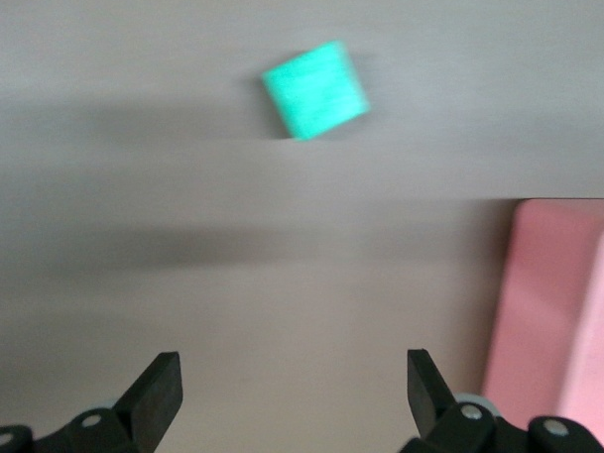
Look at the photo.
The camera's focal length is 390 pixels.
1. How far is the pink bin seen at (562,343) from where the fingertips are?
23.0 cm
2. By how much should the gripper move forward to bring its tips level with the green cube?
8.7 cm
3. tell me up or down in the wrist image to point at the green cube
up
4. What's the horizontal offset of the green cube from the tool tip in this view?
right by 0.9 cm
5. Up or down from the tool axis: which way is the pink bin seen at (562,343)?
down
